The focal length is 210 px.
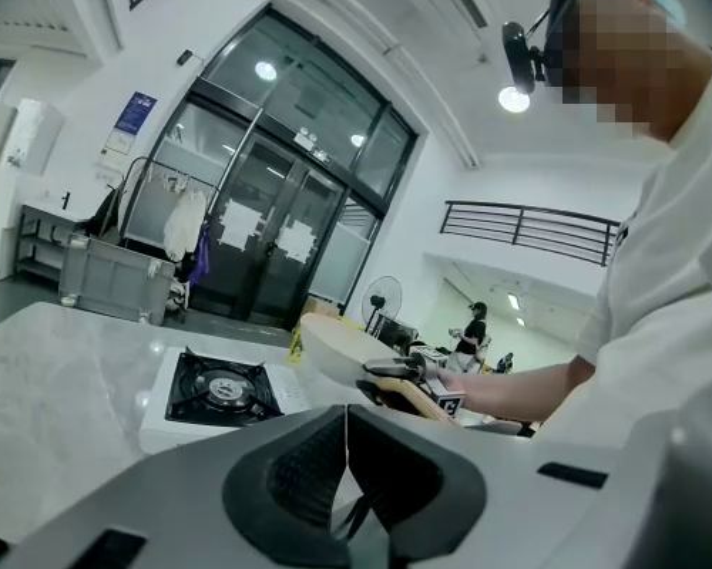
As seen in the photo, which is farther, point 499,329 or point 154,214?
point 499,329

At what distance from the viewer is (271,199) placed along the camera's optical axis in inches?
102.36

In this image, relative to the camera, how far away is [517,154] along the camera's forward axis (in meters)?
3.407

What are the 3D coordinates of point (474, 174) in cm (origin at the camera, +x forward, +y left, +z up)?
(413.6, -255.4, 240.5)

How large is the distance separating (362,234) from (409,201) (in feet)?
3.397

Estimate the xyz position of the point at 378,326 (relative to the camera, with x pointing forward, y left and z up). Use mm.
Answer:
(3465, -365, -686)

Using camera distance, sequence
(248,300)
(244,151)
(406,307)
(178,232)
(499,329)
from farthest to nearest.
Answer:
(499,329) > (406,307) > (248,300) > (244,151) > (178,232)

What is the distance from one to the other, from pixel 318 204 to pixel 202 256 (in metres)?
1.722

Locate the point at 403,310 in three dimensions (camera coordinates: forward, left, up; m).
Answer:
(4.299, -0.972, -0.527)

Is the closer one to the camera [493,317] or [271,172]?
[271,172]

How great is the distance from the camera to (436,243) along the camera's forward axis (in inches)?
168.55

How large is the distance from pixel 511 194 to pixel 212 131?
4.737m

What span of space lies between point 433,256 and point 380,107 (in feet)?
9.868

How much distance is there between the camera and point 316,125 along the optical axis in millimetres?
2756

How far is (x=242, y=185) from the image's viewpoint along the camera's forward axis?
91.91 inches

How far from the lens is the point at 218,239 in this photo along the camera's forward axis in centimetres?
230.9

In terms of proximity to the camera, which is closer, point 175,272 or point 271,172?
point 175,272

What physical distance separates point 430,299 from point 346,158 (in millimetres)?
3405

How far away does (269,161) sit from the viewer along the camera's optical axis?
2458mm

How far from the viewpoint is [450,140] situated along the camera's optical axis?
376.7 centimetres

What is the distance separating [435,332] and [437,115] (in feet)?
15.404

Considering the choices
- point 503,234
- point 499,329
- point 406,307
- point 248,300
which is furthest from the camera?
point 499,329

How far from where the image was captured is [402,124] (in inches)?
143.40
